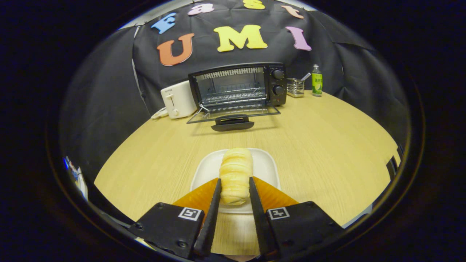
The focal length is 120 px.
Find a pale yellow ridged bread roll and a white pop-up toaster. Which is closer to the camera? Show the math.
Pale yellow ridged bread roll: at (235, 171), depth ≈ 14.5 cm
White pop-up toaster: at (177, 99), depth ≈ 40.6 cm
Comparison: 14.5 < 40.6
Closer to the camera: pale yellow ridged bread roll
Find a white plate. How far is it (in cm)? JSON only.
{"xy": [269, 163], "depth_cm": 19.3}
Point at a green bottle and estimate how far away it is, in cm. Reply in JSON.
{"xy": [316, 80], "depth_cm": 44.8}
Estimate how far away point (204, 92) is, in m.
0.446
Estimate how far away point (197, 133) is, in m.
0.338
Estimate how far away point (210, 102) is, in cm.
44.0
